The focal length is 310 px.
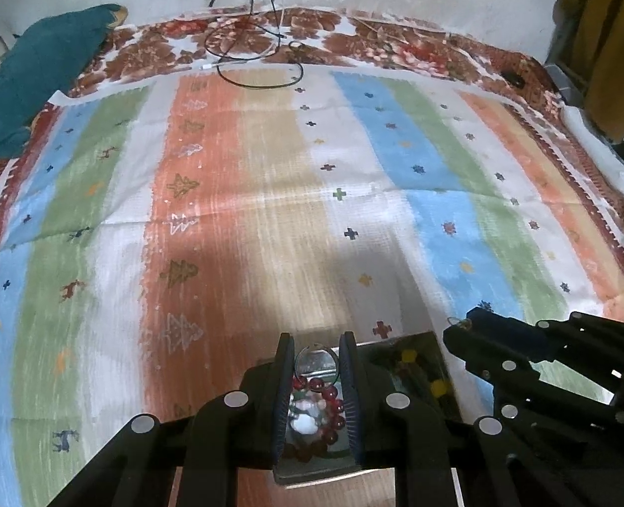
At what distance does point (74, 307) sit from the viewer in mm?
244

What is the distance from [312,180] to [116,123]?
371mm

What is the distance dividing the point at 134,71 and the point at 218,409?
0.764 m

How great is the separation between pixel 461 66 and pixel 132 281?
0.980 metres

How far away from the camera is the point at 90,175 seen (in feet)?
1.145

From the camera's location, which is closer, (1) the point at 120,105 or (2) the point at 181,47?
(1) the point at 120,105

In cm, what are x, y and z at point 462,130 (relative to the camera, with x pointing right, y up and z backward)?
(30.0, 25.0, -52.6)

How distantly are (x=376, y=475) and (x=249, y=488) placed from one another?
0.103 meters

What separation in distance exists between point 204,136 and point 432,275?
36.2cm

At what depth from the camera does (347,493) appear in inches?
7.32

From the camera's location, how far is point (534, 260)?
0.357m

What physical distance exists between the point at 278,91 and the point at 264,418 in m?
0.550

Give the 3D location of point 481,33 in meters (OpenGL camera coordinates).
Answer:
(0.621, 0.829, -0.784)

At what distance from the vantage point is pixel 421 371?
22.0 centimetres

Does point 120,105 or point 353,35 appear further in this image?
point 353,35

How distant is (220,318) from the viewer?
0.264 m

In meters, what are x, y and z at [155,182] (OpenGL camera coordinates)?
(-0.199, 0.092, -0.347)

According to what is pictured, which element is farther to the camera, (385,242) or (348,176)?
(348,176)

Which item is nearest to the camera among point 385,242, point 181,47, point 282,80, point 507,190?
point 385,242

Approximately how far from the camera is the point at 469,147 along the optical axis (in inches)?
19.47

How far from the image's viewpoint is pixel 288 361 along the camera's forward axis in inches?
3.93

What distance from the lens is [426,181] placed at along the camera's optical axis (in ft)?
1.335

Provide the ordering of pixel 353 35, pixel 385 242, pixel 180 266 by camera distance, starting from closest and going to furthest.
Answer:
pixel 180 266 < pixel 385 242 < pixel 353 35
